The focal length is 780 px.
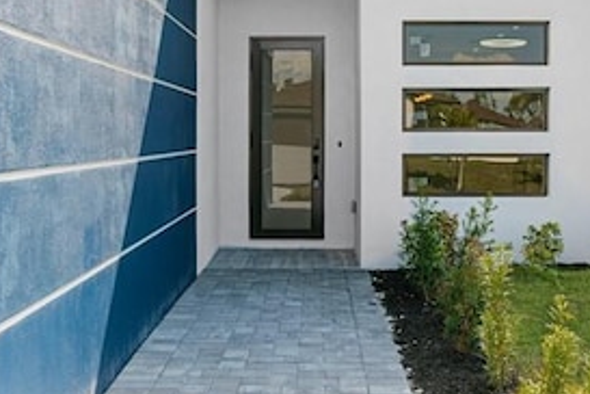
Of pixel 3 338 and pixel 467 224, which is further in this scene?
pixel 467 224

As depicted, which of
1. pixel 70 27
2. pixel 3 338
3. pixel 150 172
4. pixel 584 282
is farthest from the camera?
pixel 584 282

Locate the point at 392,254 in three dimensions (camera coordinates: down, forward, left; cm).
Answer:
(60, 849, -105)

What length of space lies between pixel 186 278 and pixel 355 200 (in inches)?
107

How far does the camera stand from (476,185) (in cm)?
847

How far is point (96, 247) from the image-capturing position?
439 cm

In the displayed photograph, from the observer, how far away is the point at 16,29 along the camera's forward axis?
311cm

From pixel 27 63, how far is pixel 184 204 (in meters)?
4.19

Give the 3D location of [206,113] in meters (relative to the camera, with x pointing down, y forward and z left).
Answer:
(-0.93, 8.62, 0.97)

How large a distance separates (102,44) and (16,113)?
4.51ft

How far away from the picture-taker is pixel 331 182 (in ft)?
31.9

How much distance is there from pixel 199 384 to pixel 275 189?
16.7 feet

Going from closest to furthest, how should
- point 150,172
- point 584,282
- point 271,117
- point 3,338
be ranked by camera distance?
point 3,338
point 150,172
point 584,282
point 271,117

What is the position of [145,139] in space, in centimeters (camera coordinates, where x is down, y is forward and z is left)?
(-42, 565, 107)

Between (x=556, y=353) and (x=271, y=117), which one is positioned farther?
(x=271, y=117)

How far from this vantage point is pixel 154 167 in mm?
5939

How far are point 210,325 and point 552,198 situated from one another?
4.21m

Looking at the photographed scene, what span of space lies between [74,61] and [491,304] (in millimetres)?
2706

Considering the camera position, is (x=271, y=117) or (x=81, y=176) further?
(x=271, y=117)

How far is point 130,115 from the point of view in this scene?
17.0 feet

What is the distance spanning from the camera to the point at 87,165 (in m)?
4.17

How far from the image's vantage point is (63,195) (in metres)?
3.76

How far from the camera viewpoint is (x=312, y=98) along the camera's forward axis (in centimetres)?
964
